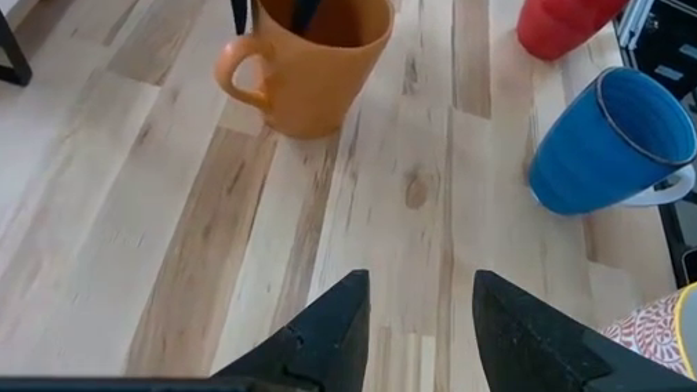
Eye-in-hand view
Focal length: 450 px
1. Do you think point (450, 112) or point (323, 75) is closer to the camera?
Looks like point (323, 75).
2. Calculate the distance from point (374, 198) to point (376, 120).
Roughly 0.074 meters in a straight line.
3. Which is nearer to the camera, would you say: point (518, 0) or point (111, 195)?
Point (111, 195), I think.
